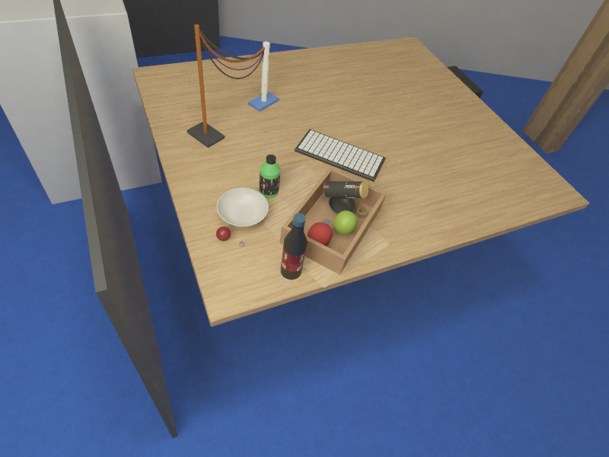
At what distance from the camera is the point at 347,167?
1.47 metres

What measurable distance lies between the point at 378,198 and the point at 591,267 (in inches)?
71.40

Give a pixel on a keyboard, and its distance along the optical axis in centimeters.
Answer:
[340, 154], 150.3 centimeters

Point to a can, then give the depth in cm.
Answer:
(345, 190), 128.0 cm

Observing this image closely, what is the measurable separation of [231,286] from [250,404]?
0.84 meters

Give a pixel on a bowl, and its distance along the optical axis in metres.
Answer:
(242, 207), 1.318 metres

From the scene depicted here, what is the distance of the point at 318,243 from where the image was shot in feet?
3.85

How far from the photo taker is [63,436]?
161.9cm

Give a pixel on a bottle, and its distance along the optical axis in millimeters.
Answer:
(294, 249), 1071 millimeters

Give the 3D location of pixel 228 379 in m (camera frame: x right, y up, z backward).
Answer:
(-0.322, -0.643, -1.819)

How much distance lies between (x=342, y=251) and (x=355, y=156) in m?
0.41

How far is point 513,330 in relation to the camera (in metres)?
2.12

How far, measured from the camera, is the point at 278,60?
6.151 ft

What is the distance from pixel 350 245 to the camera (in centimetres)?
118.2

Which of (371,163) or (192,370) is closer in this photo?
(371,163)

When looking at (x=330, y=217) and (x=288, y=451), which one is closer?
(x=330, y=217)

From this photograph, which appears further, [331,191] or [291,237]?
[331,191]

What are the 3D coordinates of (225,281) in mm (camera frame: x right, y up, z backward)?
(-213, -143, -1154)

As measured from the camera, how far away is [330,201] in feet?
4.43

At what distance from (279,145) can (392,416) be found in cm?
121.3

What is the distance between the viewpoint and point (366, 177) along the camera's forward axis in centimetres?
145.9
